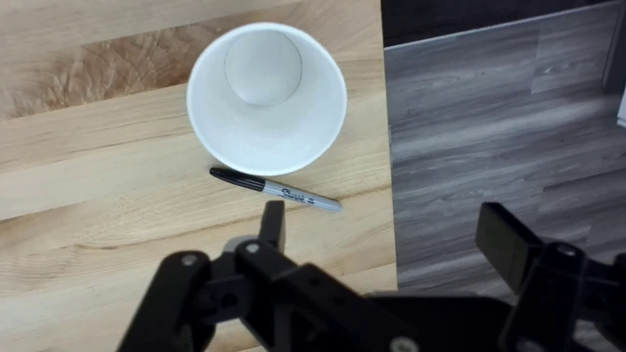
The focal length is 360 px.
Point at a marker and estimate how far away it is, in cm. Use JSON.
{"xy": [266, 186], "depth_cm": 34.0}
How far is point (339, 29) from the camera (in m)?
0.292
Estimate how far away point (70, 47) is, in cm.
26.4
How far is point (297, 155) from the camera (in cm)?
23.0
